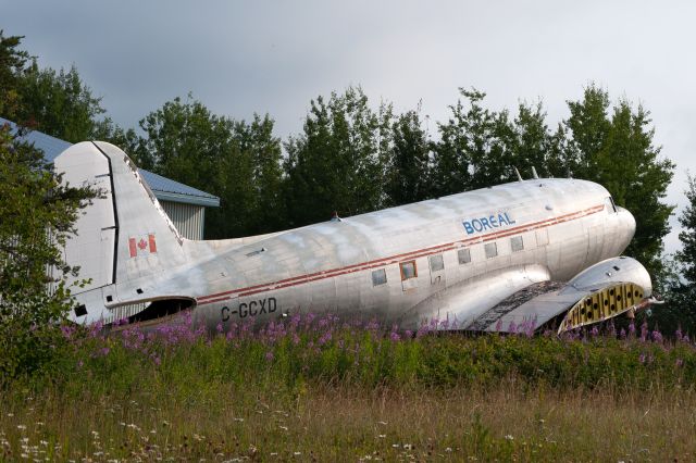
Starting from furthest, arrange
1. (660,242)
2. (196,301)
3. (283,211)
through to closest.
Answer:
(283,211) → (660,242) → (196,301)

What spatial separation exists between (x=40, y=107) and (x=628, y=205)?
1940 inches

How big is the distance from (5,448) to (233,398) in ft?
12.5

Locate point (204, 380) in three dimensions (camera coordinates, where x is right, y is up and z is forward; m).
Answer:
(-2.11, -2.21, 13.21)

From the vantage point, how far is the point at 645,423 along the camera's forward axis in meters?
11.1

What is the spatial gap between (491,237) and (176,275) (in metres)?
8.84

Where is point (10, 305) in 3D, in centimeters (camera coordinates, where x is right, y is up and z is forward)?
(-443, -98, 1174)

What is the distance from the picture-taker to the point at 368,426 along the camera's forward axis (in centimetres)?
1037

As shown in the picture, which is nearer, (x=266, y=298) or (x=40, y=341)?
(x=40, y=341)

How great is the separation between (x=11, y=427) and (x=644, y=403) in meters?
8.97

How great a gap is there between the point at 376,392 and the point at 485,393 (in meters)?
1.75

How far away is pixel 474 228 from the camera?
23.3 meters

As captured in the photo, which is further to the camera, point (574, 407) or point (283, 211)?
point (283, 211)

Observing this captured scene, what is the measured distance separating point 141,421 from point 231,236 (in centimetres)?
5104

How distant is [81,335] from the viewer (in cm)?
1183

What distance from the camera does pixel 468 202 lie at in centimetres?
2409

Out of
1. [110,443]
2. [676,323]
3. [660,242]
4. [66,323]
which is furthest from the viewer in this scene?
[660,242]

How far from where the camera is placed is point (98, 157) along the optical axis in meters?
18.3

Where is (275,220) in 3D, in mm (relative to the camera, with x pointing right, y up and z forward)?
(-4504, 711, 55719)

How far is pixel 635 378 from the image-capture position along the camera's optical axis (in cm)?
1431

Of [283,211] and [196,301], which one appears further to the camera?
[283,211]

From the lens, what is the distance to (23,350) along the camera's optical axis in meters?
11.8

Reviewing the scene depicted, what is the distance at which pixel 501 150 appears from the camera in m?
50.8
